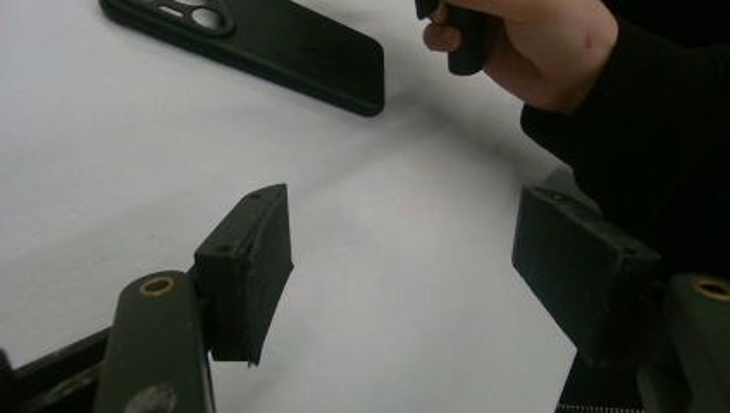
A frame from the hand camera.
Seen from the camera, which is farther off, the spot at pixel column 534, row 169 or the spot at pixel column 129, row 377?
A: the spot at pixel column 129, row 377
B: the spot at pixel column 534, row 169
Answer:
B: the spot at pixel column 534, row 169
Find which of the spot at pixel column 386, row 172 and the spot at pixel column 608, row 303 lies farther from the camera.
A: the spot at pixel column 386, row 172
B: the spot at pixel column 608, row 303
Answer:
A: the spot at pixel column 386, row 172
Which is farther out, the spot at pixel column 360, row 326 or the spot at pixel column 250, row 222?
A: the spot at pixel column 250, row 222
B: the spot at pixel column 360, row 326
Answer:
B: the spot at pixel column 360, row 326
What is the distance between the camera and the spot at pixel column 300, row 322?
A: 26.1 centimetres
B: 16.0 centimetres
Answer:
B: 16.0 centimetres
